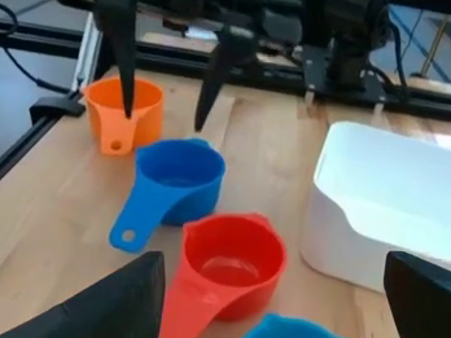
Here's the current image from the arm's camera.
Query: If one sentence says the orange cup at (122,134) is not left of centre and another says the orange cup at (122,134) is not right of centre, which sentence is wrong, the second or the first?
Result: the first
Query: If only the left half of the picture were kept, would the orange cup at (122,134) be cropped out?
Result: no
